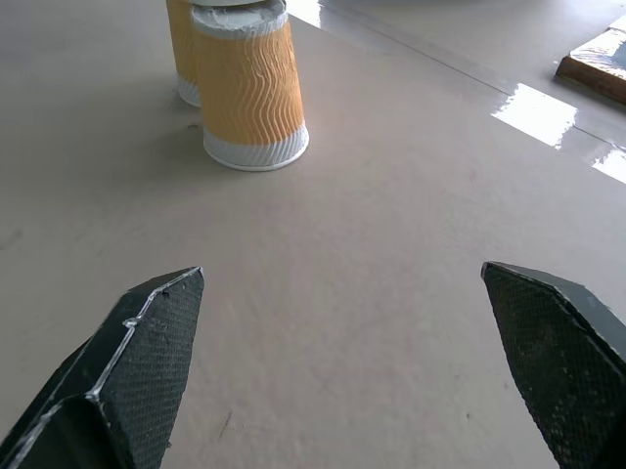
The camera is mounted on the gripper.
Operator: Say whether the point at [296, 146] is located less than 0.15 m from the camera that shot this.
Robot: no
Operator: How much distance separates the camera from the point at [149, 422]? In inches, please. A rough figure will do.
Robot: approx. 3 in
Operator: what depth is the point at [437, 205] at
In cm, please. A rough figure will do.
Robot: approx. 22 cm
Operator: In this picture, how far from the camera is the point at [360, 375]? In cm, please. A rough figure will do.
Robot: approx. 16 cm
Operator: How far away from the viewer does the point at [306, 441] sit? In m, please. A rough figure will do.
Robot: approx. 0.15 m
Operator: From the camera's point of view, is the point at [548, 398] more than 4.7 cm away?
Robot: yes
